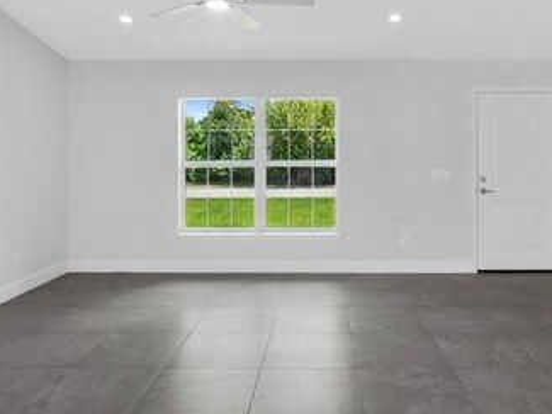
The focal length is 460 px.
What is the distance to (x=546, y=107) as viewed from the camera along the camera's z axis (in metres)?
4.97

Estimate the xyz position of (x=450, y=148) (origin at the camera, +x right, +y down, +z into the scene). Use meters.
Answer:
(2.07, -0.70, 5.14)

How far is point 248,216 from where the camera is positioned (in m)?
5.65

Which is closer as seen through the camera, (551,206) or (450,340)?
(450,340)

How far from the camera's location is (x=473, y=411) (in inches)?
98.3

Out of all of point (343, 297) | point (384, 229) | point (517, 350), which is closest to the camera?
point (517, 350)

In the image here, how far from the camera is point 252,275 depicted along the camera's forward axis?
542 centimetres

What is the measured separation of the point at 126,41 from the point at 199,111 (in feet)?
3.65

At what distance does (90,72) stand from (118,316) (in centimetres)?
294

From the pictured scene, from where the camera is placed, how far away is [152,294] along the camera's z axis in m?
4.84

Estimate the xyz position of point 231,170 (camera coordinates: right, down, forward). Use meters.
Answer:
(-0.51, -0.47, 5.63)

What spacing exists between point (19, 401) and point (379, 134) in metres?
4.02

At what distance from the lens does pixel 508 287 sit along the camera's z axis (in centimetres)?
471

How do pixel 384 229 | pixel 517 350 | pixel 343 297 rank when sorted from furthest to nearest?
pixel 384 229
pixel 343 297
pixel 517 350

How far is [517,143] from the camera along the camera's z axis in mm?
5049

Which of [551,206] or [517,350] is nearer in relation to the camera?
[517,350]

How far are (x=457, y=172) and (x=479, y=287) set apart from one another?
1.31 m

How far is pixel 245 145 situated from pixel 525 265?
3.61 meters

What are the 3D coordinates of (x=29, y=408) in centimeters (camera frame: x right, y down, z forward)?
(-132, 107, 280)

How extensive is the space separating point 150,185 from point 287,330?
2689mm

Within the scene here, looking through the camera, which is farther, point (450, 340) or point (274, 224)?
point (274, 224)

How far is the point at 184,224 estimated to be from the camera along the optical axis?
568 cm

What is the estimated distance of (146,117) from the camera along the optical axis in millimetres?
5497
